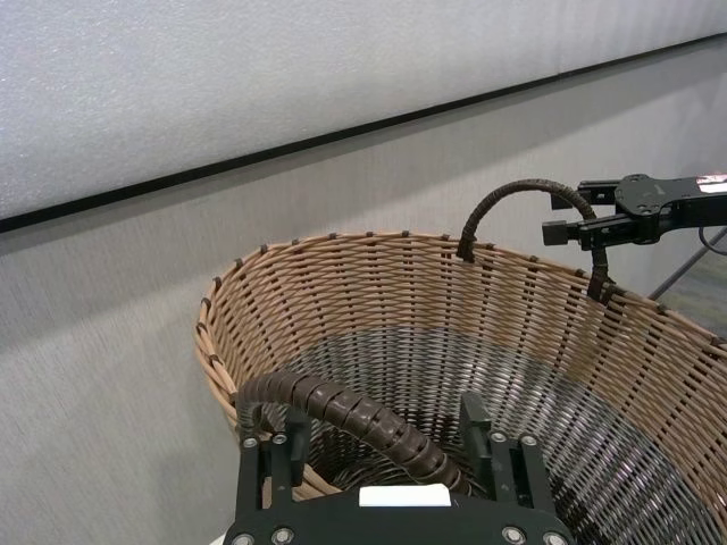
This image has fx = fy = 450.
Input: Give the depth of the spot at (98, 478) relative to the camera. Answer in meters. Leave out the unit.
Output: 0.525
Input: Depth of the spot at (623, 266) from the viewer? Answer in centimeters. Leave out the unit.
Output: 139.7
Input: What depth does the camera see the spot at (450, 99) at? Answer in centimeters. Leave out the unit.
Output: 64.8
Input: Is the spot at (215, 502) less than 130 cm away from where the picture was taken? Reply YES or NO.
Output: YES.
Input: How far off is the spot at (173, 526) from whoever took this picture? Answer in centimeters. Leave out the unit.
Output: 62.3
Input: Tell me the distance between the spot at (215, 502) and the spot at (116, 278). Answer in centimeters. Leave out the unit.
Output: 39.1
